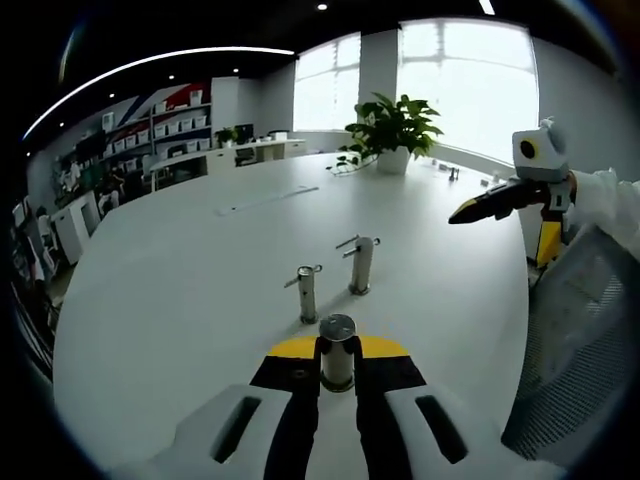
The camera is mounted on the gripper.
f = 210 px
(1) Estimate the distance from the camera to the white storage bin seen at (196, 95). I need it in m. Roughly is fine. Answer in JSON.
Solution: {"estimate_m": 3.25}
